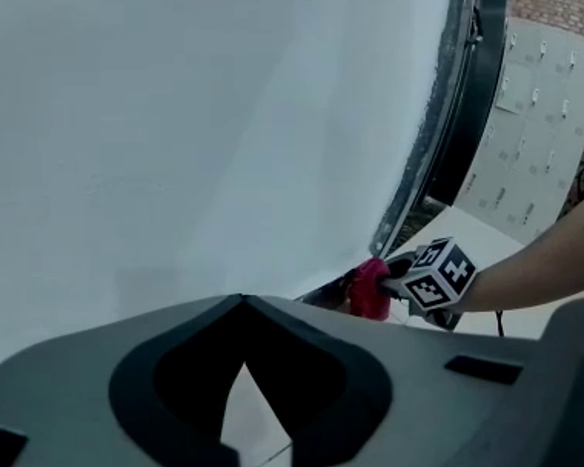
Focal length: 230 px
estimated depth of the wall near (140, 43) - 2.9 inches
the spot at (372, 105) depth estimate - 9.7 inches
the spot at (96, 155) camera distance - 3.7 inches
